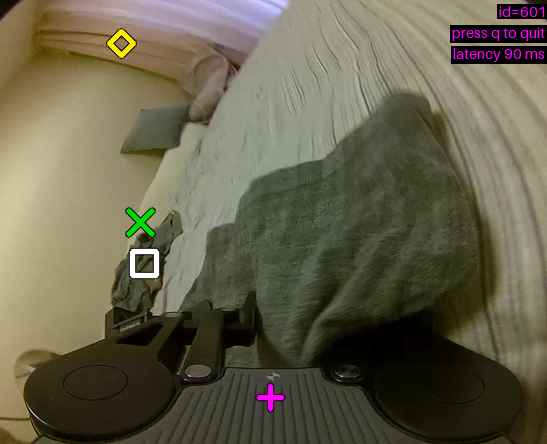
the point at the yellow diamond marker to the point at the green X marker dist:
1.56 metres.
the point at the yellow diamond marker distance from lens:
1.35 metres.
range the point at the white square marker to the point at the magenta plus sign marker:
0.81 metres.
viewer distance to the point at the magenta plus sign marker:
0.05 metres.
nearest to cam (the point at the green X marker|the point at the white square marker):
The point at the white square marker.
